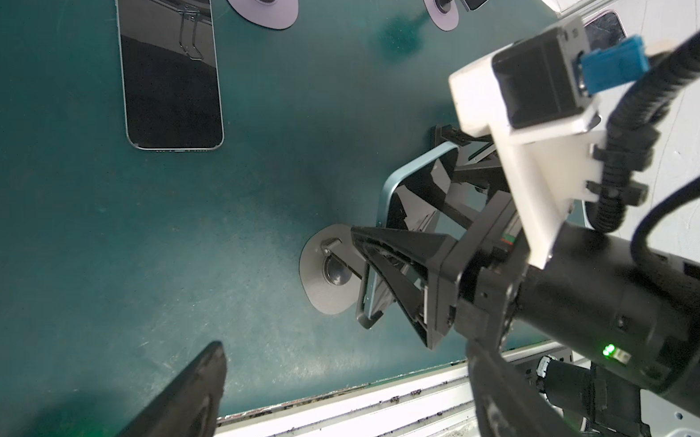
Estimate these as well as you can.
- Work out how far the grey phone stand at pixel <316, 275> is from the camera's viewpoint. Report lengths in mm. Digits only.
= 311
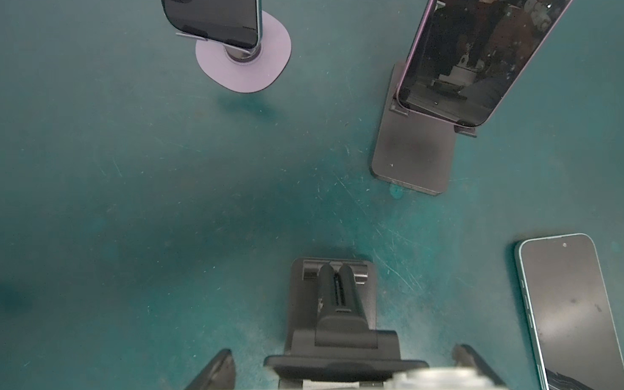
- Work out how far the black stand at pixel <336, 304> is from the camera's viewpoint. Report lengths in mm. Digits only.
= 156
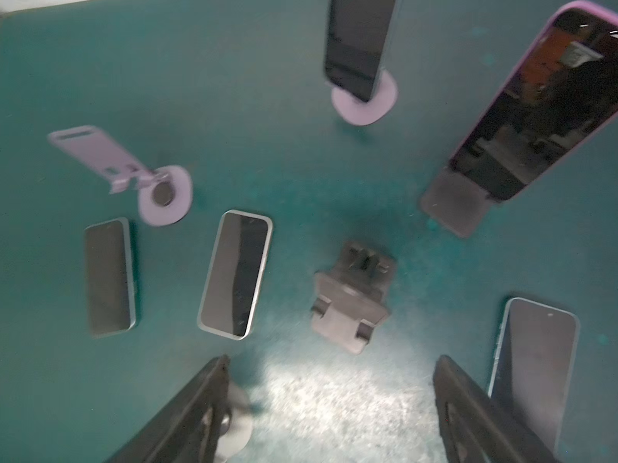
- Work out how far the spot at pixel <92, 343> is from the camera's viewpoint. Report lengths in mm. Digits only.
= 397
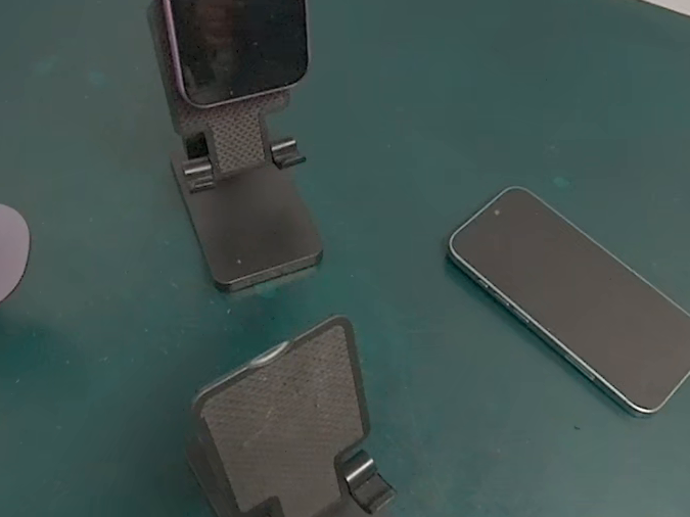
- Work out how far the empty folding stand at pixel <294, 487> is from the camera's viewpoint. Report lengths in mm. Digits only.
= 282
